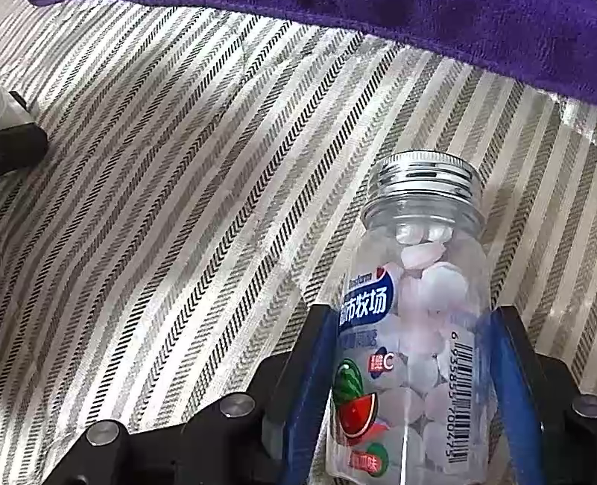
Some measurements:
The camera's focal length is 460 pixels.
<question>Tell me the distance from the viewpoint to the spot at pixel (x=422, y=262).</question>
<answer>About 9.8 centimeters from the camera.</answer>
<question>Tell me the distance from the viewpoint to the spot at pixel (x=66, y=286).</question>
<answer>About 15.6 centimeters from the camera.</answer>
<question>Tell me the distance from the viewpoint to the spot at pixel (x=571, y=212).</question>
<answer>About 12.1 centimeters from the camera.</answer>
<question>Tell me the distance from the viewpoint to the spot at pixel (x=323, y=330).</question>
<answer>About 10.4 centimeters from the camera.</answer>
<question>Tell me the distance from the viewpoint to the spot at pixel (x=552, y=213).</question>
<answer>About 12.3 centimeters from the camera.</answer>
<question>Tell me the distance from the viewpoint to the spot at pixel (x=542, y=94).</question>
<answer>About 13.6 centimeters from the camera.</answer>
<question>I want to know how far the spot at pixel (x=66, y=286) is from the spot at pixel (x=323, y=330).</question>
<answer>Estimated: 10.7 centimeters.</answer>
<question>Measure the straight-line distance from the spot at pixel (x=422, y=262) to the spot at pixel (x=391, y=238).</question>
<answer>1.0 centimeters or so.</answer>
